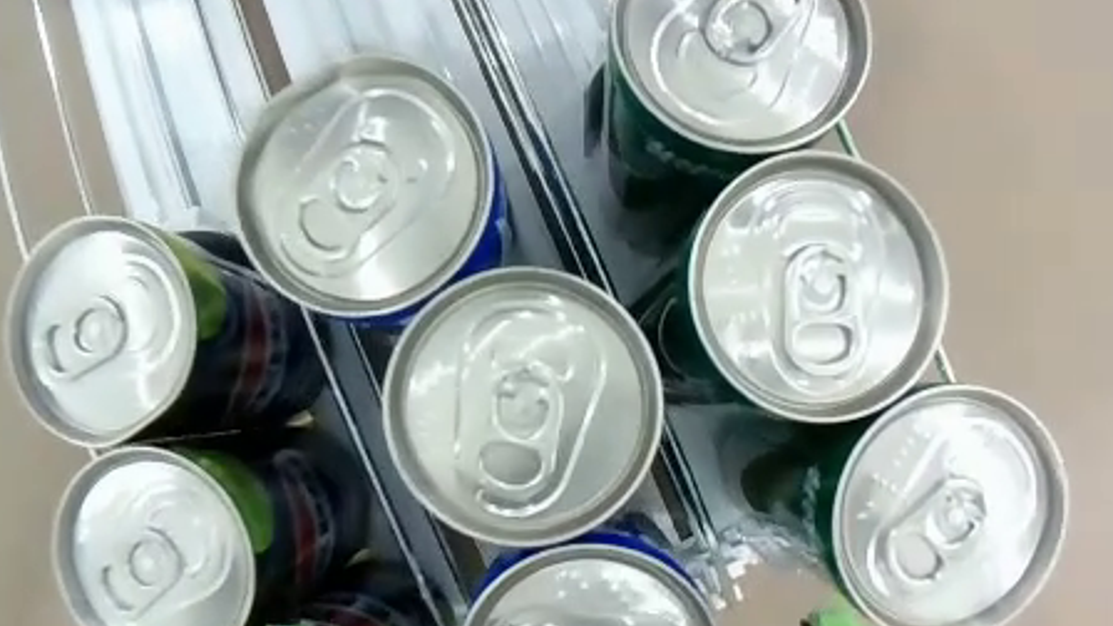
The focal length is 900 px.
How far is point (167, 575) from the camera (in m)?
0.182
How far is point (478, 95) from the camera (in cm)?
30.3
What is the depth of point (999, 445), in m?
0.164
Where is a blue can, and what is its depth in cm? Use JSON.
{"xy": [373, 202], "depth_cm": 16.6}
